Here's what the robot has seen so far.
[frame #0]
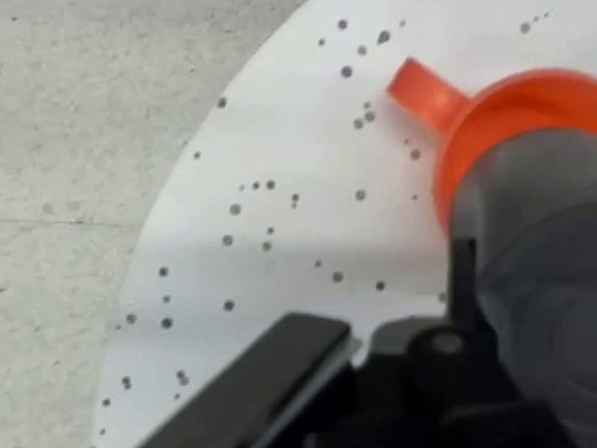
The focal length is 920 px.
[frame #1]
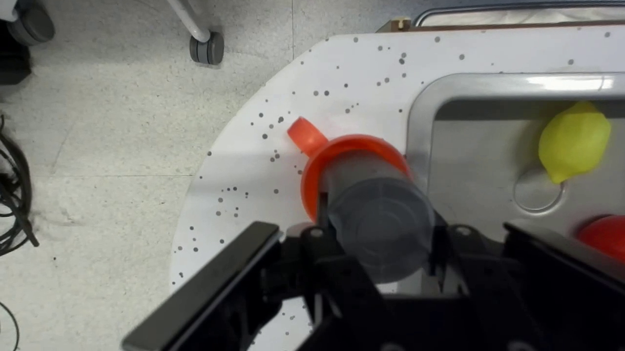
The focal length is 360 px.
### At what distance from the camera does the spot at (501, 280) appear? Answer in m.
0.094 m

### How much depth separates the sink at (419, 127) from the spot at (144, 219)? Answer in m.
0.646 m

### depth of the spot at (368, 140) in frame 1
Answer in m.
0.189 m

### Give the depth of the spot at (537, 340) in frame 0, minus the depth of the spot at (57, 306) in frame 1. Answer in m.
-0.793 m

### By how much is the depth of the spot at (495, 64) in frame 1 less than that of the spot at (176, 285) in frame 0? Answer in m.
0.080 m

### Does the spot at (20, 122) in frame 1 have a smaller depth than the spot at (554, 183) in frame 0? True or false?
False

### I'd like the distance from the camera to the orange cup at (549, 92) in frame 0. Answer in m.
0.220 m

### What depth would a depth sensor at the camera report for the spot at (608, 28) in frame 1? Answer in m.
0.198 m

